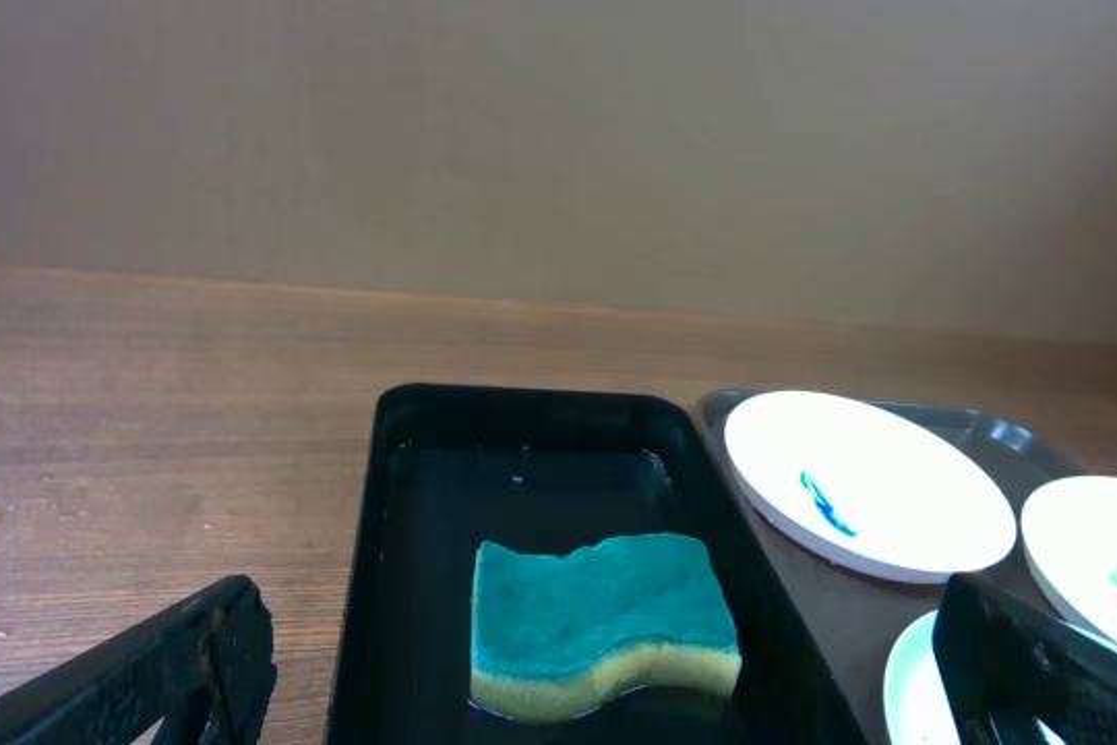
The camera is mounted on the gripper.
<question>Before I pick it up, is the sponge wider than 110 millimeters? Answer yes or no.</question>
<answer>No</answer>
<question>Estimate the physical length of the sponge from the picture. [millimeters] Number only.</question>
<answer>111</answer>
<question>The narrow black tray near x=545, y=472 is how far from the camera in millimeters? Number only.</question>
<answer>403</answer>
